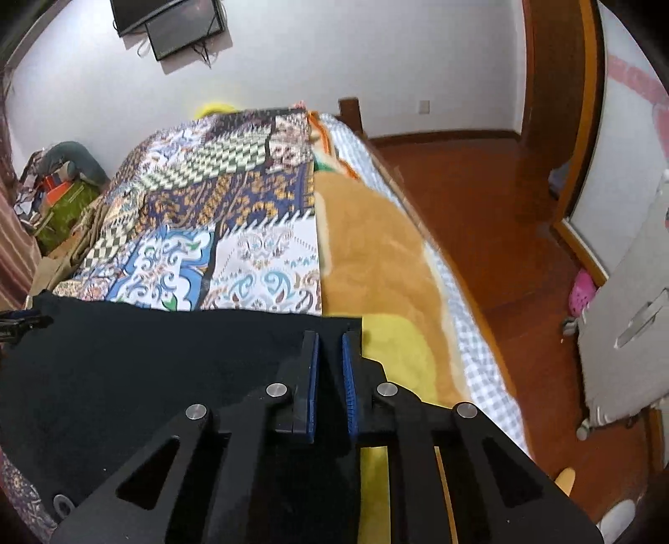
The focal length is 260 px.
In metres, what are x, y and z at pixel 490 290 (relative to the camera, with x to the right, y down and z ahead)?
(0.568, 0.033, 0.766)

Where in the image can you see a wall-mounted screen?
[175, 21]

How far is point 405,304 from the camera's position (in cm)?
19.1

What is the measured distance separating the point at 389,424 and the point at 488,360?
25.5cm

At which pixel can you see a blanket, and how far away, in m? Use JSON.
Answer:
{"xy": [376, 250], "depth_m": 0.217}

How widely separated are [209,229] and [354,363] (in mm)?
235

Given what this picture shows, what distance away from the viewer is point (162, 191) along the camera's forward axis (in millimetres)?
350

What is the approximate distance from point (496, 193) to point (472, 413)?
54.48 inches

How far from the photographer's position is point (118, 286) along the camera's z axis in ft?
0.728

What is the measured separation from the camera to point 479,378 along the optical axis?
0.217 m

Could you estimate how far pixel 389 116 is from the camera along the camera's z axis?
136.9 centimetres

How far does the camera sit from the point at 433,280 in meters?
0.215

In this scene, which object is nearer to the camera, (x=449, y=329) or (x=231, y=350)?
(x=231, y=350)

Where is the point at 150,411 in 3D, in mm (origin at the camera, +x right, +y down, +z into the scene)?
(-111, 82, 119)

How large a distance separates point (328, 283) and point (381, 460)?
0.412 feet

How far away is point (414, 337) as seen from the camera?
177mm

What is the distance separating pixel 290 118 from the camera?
18.68 inches
